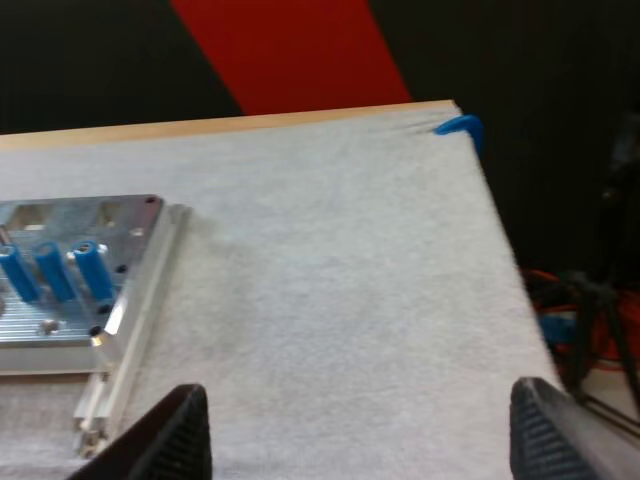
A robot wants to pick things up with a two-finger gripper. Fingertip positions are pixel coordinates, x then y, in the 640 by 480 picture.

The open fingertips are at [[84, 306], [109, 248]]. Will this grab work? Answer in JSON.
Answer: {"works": true}

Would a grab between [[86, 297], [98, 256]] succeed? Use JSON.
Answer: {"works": true}

